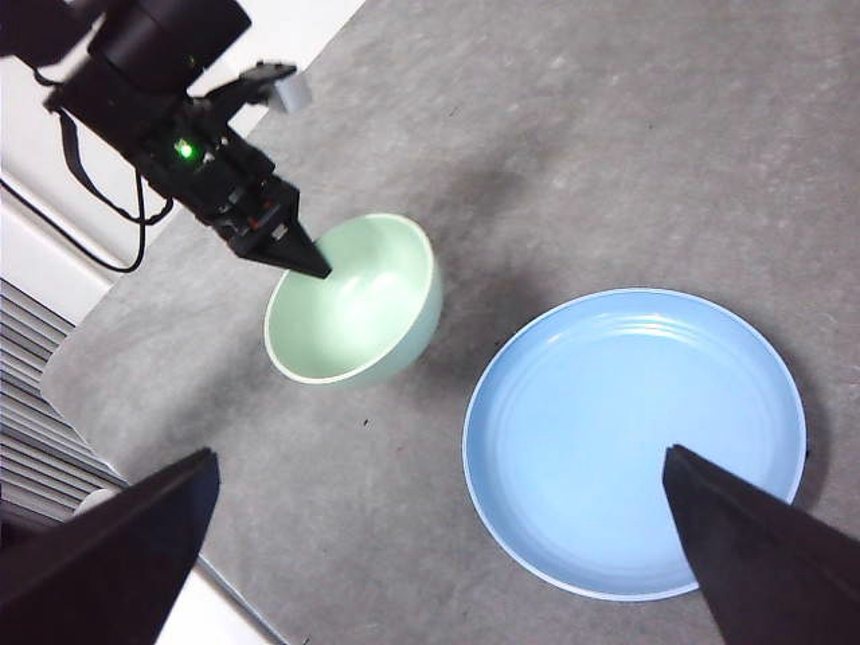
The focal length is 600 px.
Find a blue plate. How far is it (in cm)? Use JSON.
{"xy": [622, 375], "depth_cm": 40.2}
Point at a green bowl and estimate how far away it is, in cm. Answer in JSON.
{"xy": [351, 328], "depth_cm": 45.9}
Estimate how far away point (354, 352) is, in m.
0.45
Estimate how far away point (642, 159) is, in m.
0.51
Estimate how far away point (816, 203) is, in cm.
41.7
